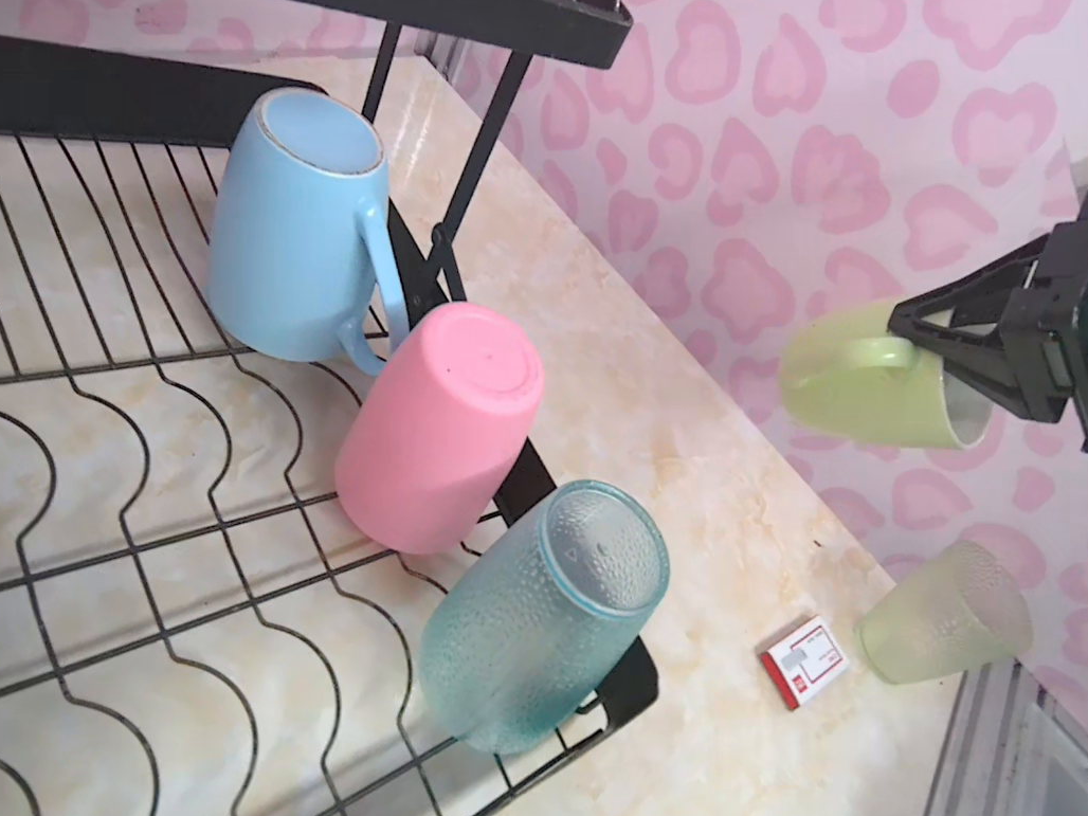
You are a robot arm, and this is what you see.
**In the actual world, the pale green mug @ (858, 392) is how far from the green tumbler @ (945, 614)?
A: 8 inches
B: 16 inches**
A

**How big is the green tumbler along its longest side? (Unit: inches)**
4 inches

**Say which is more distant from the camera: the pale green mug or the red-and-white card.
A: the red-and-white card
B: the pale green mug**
A

